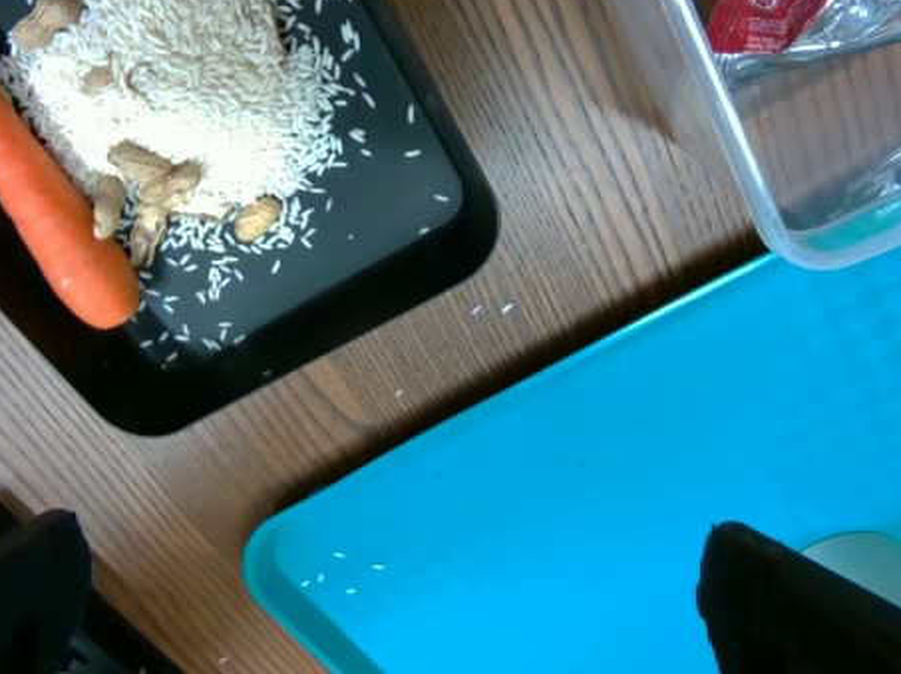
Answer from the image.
For alignment with the carrot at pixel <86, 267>, is a left correction of the hand required? (yes/no)
=> Yes
Would the carrot remain out ahead of the end effector after it moves 10 inches forward? (yes/no)
=> No
Along the approach axis only, how far from the fingertips to the black tray at pixel <400, 243>? Roughly is fine. Answer in a sentence.
=> Measured along the approach axis, the fingertips are short of the black tray at pixel <400, 243> by 8 inches.
Tool tip moves 3 inches along its heading. Still short of the teal tray at pixel <802, 406> afterwards? (yes/no)
=> Yes
Check: the teal tray at pixel <802, 406> lies to the left of the end effector? (yes/no)
=> No
